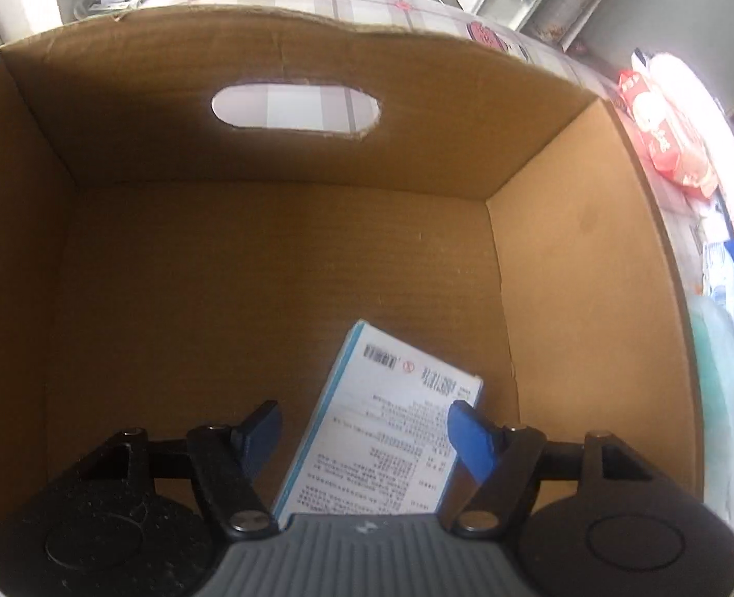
### Which one's further back, the red-and-white tissue pack located at (667, 136) or the blue-and-white printed box located at (387, 431)?
the red-and-white tissue pack

### From where this photo was taken, how far away is the open cardboard carton located at (299, 161)?
approx. 19.8 centimetres

### What is the depth value of pixel (476, 316)?
approx. 22.3 centimetres

### Pixel (343, 290) is less than 40 centimetres from camera, true?
yes

